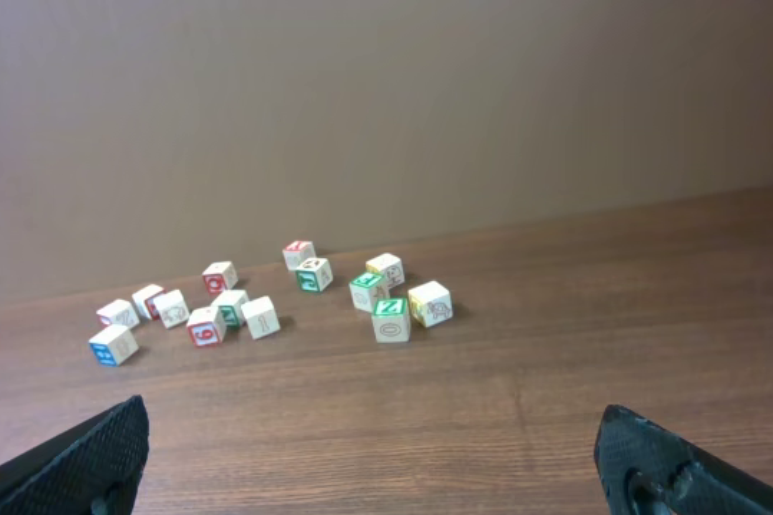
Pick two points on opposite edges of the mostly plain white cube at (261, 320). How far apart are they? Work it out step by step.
Actual span: about 3.9 cm
Edges: (254, 300), (267, 334)
Apparent span = sqrt((267 - 254)^2 + (334 - 300)^2) = 36 px
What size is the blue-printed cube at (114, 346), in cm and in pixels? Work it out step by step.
Actual span: about 3.9 cm
Edges: (105, 329), (123, 362)
Apparent span = sqrt((123 - 105)^2 + (362 - 329)^2) = 38 px
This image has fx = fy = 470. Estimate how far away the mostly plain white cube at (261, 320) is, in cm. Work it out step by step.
Distance = focal length * actual span / apparent span = 470 * 3.9 / 36 = 50.9 cm
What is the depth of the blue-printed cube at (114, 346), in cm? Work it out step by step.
Distance = focal length * actual span / apparent span = 470 * 3.9 / 38 = 48.2 cm
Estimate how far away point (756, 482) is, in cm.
6.4
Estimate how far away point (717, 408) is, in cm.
30.1
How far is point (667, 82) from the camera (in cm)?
53.0
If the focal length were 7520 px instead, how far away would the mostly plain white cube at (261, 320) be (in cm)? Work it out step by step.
Distance = focal length * actual span / apparent span = 7520 * 3.9 / 36 = 814.7 cm
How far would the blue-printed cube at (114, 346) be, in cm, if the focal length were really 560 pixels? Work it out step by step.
Distance = focal length * actual span / apparent span = 560 * 3.9 / 38 = 57.5 cm
